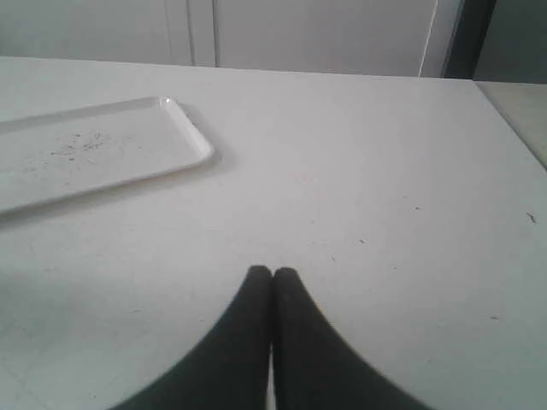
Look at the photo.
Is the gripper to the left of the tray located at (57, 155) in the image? no
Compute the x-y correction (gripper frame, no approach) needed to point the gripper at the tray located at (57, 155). The gripper should go 0.236 m left and 0.062 m down.
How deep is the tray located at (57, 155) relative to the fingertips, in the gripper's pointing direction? 0.361 m in the pointing direction.
